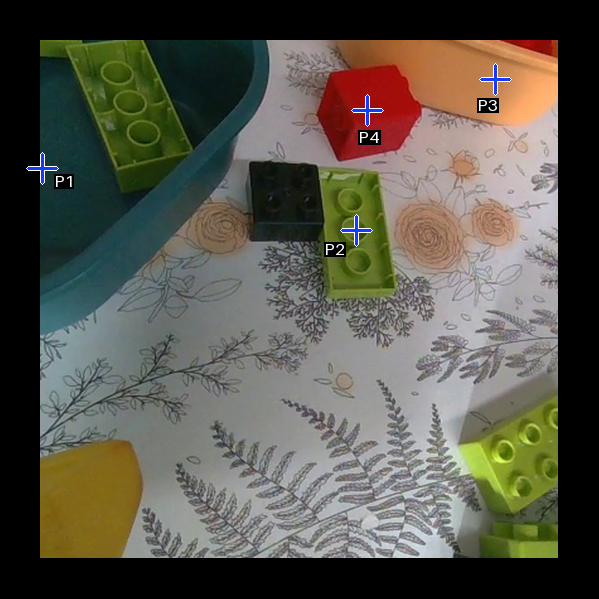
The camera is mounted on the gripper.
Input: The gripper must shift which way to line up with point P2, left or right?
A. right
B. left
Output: B
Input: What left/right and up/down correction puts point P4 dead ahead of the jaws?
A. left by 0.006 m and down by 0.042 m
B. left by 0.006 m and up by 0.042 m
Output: B
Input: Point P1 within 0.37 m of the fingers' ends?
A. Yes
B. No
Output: A
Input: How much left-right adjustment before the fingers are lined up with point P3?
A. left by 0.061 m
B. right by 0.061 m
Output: B
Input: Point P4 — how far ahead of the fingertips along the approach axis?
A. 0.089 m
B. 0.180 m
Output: B
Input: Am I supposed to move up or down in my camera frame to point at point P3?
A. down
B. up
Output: B
